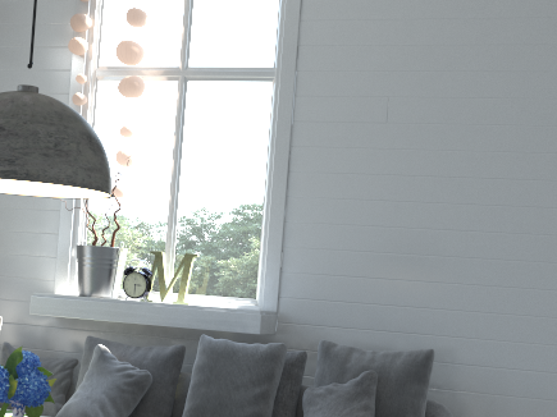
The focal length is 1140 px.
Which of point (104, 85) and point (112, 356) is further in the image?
point (104, 85)

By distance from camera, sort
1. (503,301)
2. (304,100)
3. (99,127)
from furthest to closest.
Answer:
(99,127) > (304,100) > (503,301)

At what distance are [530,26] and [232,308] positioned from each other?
2.27m

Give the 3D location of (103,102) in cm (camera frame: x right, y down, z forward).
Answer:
(-111, -66, 720)

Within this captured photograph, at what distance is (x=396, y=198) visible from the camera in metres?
6.50

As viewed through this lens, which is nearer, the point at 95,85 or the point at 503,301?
the point at 503,301

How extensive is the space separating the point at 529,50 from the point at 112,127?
257 cm

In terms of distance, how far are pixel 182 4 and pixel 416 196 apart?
6.32ft

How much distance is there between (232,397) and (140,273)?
3.60 feet

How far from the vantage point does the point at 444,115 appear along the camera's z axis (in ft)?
21.2

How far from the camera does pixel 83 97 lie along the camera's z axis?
7.08 meters

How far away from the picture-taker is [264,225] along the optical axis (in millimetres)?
6765

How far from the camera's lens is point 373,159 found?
21.5 feet

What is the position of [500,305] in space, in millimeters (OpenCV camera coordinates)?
(1213, 533, 6259)

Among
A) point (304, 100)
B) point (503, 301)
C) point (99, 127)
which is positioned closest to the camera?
point (503, 301)

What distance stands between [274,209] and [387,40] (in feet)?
3.80

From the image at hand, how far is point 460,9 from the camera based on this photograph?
21.3 feet

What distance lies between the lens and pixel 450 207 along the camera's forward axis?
21.0ft

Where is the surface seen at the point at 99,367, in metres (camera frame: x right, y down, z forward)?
(-1.00, 0.89, 6.26)

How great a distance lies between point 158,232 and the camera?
7.00m

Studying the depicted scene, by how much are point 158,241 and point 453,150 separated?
6.19ft

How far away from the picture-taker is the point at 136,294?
6.66 m
